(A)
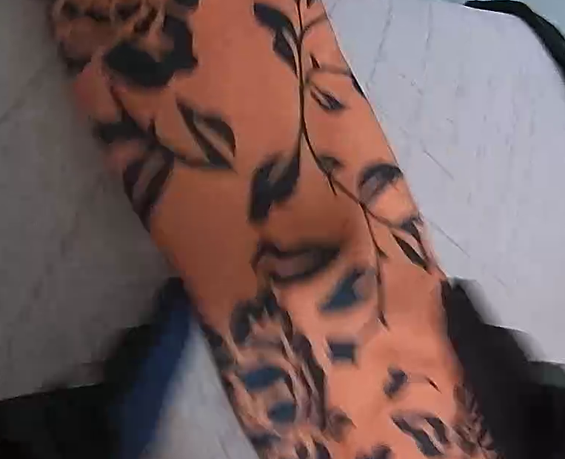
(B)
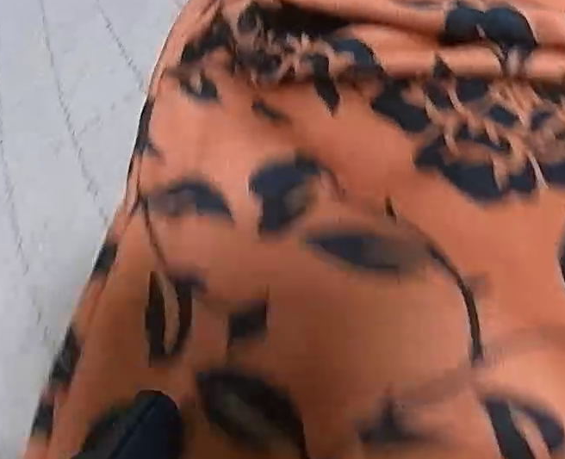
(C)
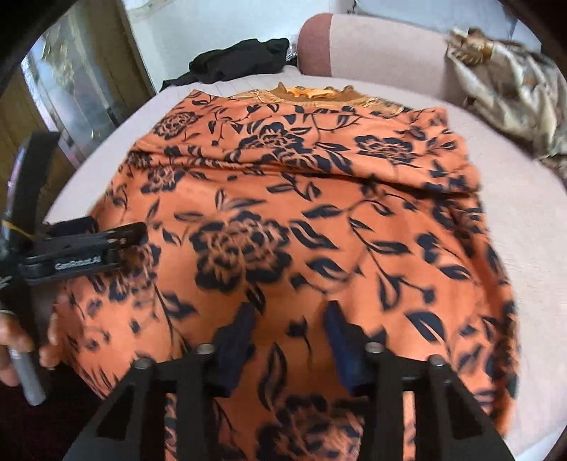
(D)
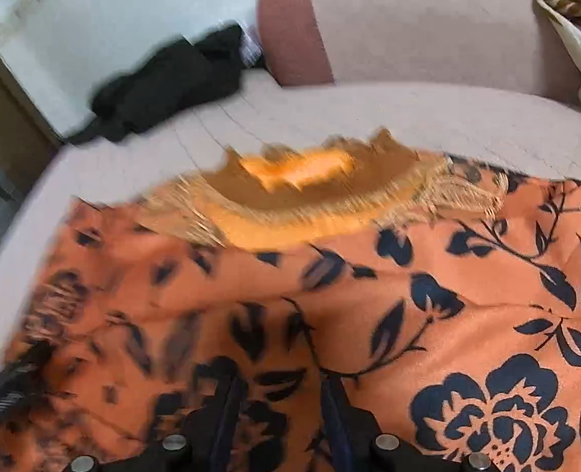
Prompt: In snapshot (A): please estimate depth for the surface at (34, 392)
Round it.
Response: Around 9 centimeters.

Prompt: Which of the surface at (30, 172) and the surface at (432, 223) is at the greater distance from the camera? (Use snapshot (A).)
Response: The surface at (432, 223).

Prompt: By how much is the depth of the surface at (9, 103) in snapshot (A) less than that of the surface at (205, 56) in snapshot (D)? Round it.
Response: 29 centimeters.

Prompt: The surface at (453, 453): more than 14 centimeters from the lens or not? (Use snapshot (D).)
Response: No.

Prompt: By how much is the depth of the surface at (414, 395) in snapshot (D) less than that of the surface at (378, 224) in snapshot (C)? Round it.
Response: 4 centimeters.

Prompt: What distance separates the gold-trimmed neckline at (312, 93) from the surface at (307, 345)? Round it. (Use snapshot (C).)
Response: Around 36 centimeters.

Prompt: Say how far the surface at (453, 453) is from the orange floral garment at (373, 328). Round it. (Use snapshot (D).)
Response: Around 6 centimeters.

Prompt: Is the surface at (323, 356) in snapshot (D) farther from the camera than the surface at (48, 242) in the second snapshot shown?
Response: No.

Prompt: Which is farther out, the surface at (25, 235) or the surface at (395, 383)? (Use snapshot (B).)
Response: The surface at (25, 235).

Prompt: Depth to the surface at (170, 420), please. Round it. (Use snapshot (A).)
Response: Around 11 centimeters.

